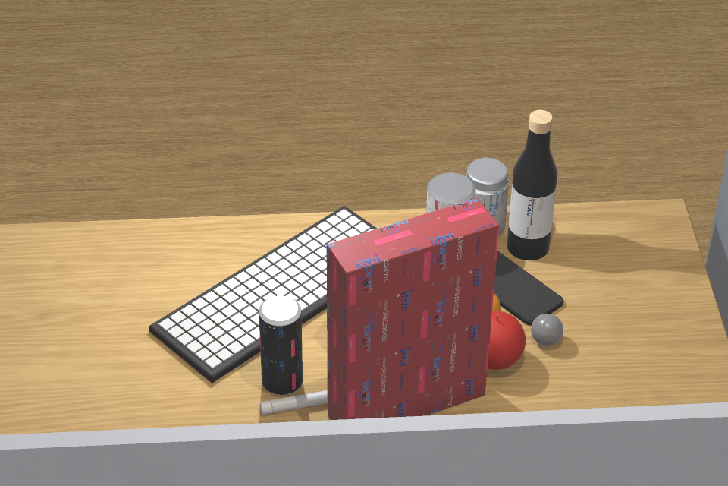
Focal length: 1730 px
1. Depth reading at the box at (411, 314)?
2.1m
2. How far away does the keyboard at (235, 301) sit from the point where this was shot?
2.3m
3. How far is the phone at (522, 291) from where the picture was taken?
2.4m
4. How far from the camera would you say the spot at (516, 254) is?
2.4m
5. Work out how far the box at (411, 314) is from the keyboard at (235, 301).
0.4m
6. Under 1.1m from the camera, the spot at (186, 348)?
no
